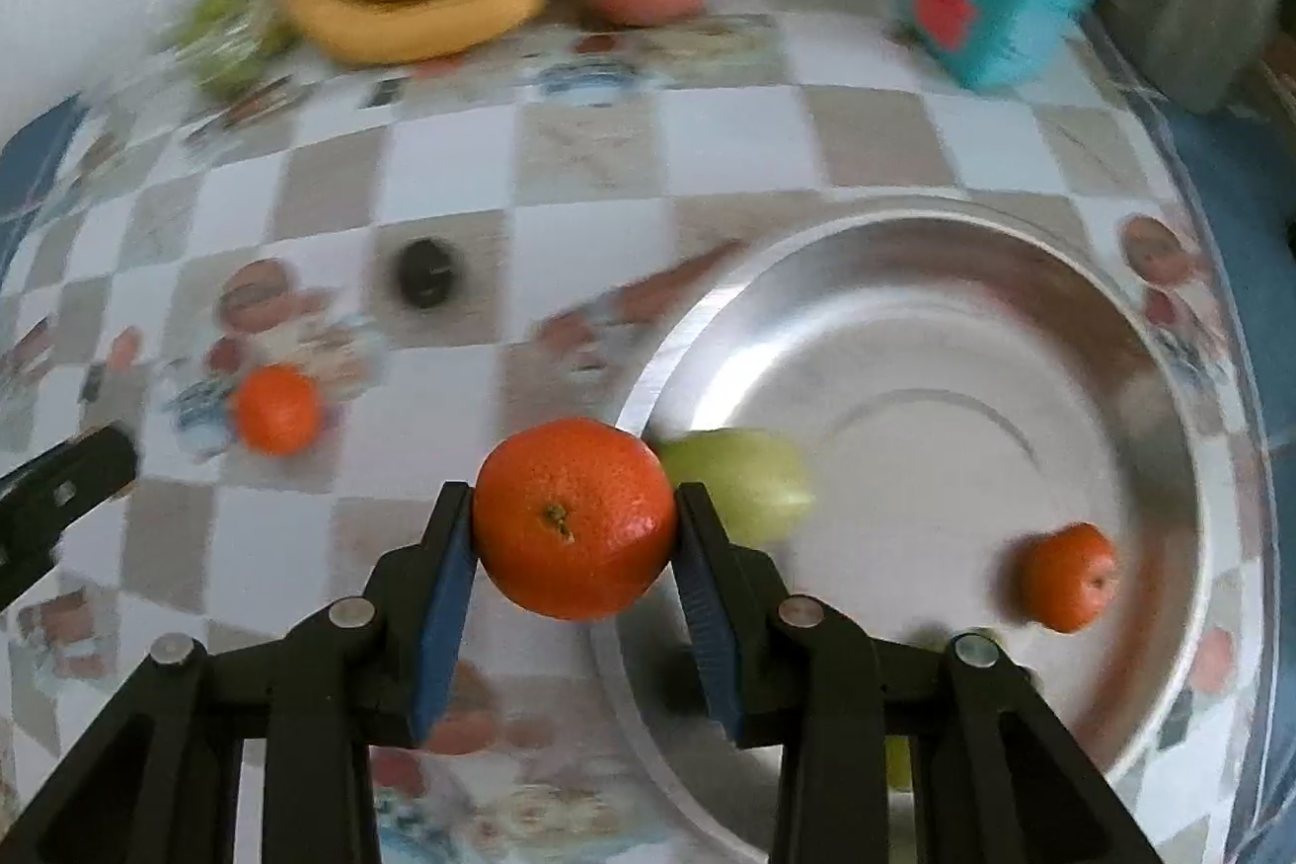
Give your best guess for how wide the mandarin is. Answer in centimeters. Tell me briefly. Around 3.8 cm across.
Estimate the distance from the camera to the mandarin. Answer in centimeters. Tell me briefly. 10.1 cm, roughly.
